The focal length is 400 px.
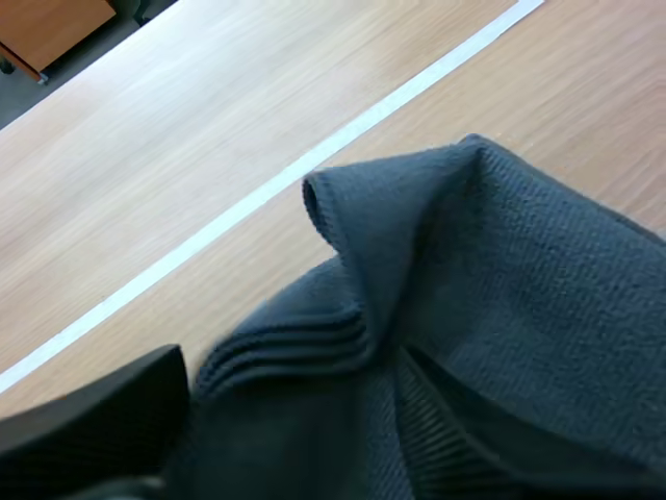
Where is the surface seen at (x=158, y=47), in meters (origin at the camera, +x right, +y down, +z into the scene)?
(-0.142, -0.164, 0.317)

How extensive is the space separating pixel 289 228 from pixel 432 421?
0.149 meters

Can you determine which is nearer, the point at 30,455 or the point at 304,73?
the point at 30,455

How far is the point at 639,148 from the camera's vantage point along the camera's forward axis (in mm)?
180

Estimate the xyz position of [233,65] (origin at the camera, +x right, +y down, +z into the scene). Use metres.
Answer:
(-0.074, -0.133, 0.282)

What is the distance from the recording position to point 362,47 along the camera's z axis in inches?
9.91

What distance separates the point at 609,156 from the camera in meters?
0.182

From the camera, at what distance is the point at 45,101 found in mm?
338

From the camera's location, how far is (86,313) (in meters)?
0.241

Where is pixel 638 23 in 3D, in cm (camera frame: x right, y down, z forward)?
(15.1, -11.6, 20.1)

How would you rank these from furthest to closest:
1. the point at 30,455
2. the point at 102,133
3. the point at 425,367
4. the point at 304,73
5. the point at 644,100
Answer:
1. the point at 102,133
2. the point at 304,73
3. the point at 644,100
4. the point at 425,367
5. the point at 30,455

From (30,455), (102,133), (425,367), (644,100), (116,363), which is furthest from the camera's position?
(102,133)

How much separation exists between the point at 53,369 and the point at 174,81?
209mm

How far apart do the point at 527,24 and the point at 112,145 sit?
0.922ft

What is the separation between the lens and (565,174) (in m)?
0.186

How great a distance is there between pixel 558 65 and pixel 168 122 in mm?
245

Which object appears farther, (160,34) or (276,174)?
(160,34)

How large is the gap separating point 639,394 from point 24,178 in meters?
0.396

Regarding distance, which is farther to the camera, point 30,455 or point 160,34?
point 160,34

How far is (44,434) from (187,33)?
325 mm

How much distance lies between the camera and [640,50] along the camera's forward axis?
0.643 ft

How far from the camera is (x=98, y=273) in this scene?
0.250 m

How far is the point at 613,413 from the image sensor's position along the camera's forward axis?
0.126 metres
